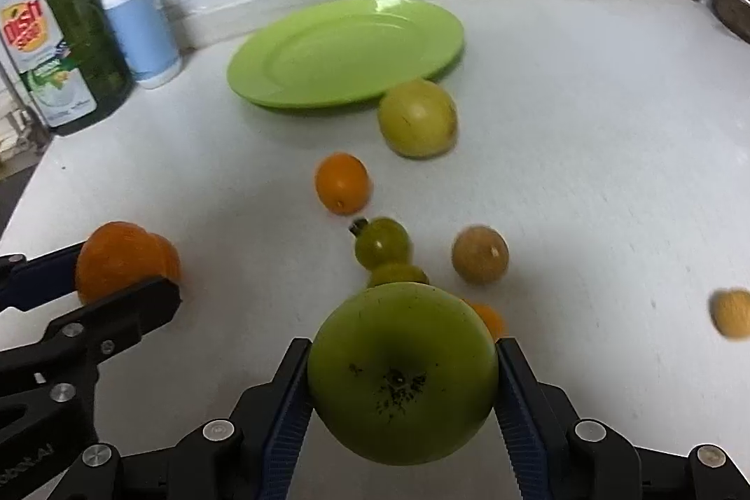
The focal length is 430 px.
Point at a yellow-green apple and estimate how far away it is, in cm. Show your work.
Position in the image: (417, 117)
Endpoints: (379, 130), (456, 111)
Size in pixels = sqrt((456 - 379)^2 + (130 - 111)^2) = 79 px
Real size ≈ 4.8 cm
Depth = focal length * real size / size in pixels = 430 * 4.8 / 79 = 26.1 cm
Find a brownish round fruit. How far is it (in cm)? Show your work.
Position in the image: (480, 254)
Endpoints: (480, 225), (480, 285)
Size in pixels = 285 - 225 = 60 px
Real size ≈ 2.9 cm
Depth = focal length * real size / size in pixels = 430 * 2.9 / 60 = 20.8 cm
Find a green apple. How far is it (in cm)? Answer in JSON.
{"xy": [403, 381], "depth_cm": 9.4}
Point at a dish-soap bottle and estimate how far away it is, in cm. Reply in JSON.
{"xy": [59, 30], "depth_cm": 29.2}
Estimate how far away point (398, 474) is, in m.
0.161
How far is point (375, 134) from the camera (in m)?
0.304
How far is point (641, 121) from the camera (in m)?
0.294
